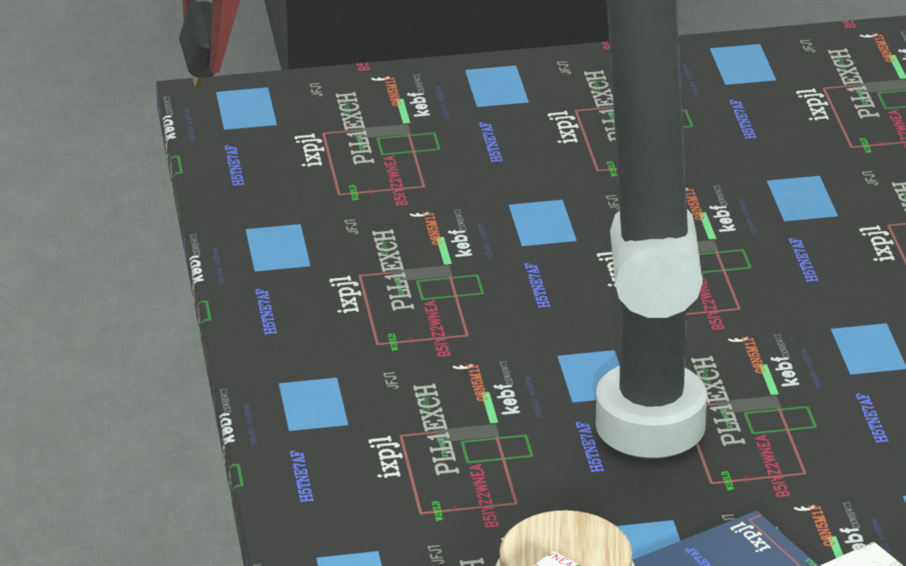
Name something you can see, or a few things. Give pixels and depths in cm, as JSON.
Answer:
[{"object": "charger", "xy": [197, 39], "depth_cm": 238.3}]

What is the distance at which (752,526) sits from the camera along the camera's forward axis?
2.393 metres

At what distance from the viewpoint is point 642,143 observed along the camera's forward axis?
243.2cm

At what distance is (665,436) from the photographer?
254.6cm

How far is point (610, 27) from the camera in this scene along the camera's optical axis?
7.879 ft

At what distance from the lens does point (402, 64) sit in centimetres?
299.2

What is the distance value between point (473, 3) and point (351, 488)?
2173 mm

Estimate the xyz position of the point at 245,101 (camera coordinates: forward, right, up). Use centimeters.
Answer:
(294.6, -16.3, 14.2)

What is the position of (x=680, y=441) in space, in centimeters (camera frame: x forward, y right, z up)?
(255.4, 15.4, -10.7)

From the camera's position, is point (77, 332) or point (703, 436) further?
point (77, 332)

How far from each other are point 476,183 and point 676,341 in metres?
0.365

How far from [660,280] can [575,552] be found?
303 mm

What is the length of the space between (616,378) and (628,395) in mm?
27

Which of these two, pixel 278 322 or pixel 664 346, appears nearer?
pixel 664 346

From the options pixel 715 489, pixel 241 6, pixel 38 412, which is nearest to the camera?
pixel 715 489

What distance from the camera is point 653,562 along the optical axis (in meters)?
2.362

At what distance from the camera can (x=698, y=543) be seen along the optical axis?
2378mm

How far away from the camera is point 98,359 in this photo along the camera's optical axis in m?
4.245
